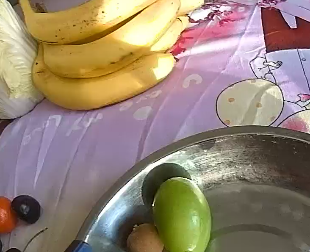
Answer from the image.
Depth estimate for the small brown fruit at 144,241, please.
Maybe 6.2 in.

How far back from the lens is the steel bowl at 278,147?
6.4 in from the camera.

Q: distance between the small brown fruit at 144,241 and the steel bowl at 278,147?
Straight line: 4.4 in.

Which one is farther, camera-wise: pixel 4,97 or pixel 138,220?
Pixel 4,97.

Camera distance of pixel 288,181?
6.4 in from the camera.

